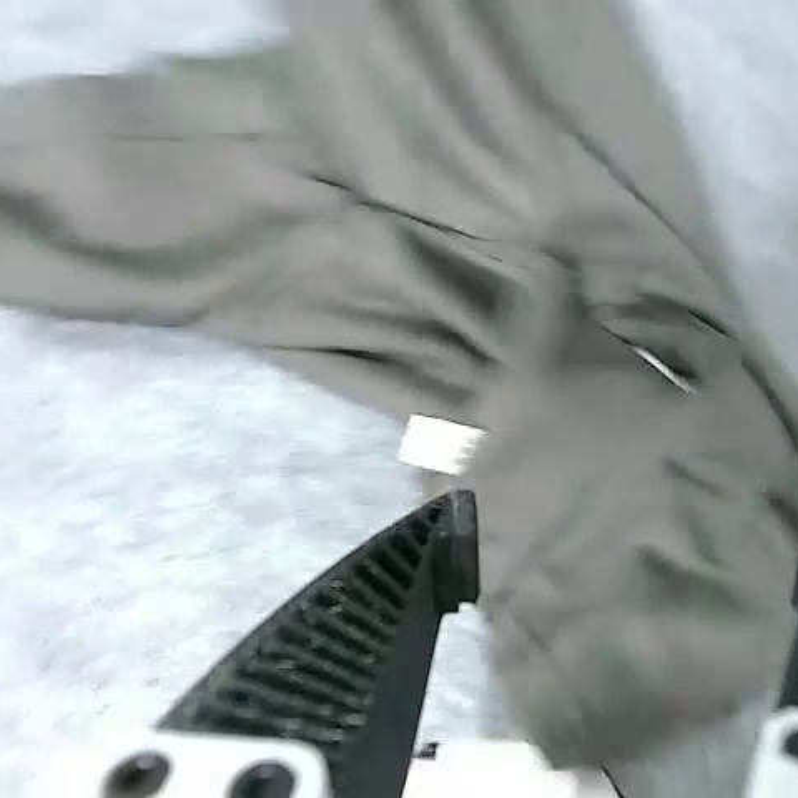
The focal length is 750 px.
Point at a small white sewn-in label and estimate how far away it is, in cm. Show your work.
Pixel: (438, 444)
Edge pixels: (404, 436), (470, 453)
Apparent size = sqrt((470 - 404)^2 + (453 - 436)^2) = 68 px
Actual size: about 2.3 cm
Distance = focal length * actual size / apparent size = 750 * 2.3 / 68 = 25.4 cm
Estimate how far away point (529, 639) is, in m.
0.256
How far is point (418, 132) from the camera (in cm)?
25.4
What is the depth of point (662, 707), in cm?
25.2
